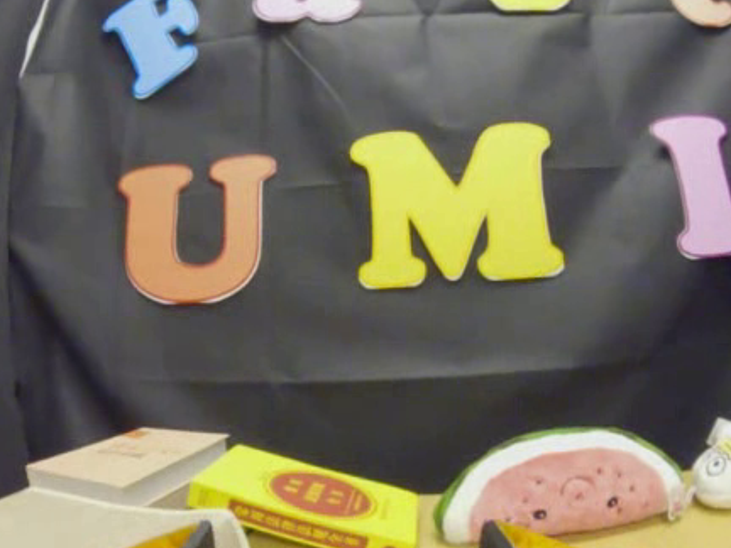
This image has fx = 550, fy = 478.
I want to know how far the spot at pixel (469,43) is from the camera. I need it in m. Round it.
Roughly 0.96 meters.

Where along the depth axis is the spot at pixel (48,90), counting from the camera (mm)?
The depth is 1027 millimeters.

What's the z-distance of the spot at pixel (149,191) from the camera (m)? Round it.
It's about 1.03 meters away.

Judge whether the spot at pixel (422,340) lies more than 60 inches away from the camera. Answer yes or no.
no

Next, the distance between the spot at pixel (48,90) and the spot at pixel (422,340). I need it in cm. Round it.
Approximately 103 centimeters.

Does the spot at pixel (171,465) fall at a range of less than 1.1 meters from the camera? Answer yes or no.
yes

